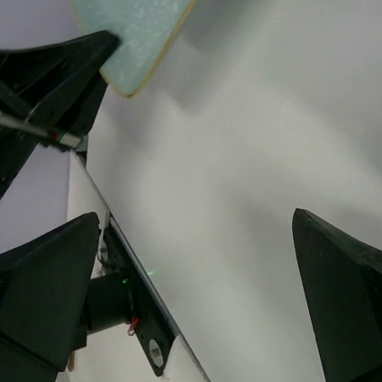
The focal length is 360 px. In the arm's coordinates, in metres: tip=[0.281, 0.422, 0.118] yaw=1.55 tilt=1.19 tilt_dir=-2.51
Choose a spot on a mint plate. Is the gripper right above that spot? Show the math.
Mint plate: pixel (144, 0)
Going straight down, the gripper lands at: (330, 202)
Error right in the image ~ -0.092 m
Error up in the image ~ 0.128 m
Image right, in the arm's axes = (cos(yaw), sin(yaw)) = (cos(1.55), sin(1.55)) = (0.021, 1.000)
Image up, in the arm's axes = (-sin(yaw), cos(yaw)) = (-1.000, 0.021)
Move = error right * image right + error up * image up = -0.092 * (0.021, 1.000) + 0.128 * (-1.000, 0.021) = (-0.130, -0.089) m
Goal = tip + move = (0.281, 0.422) + (-0.130, -0.089) = (0.151, 0.333) m
Distance to move = sqrt((-0.130)**2 + (-0.089)**2) = 0.158 m
Lined up (within 0.02 m)? 0.158 >= 0.02, so no
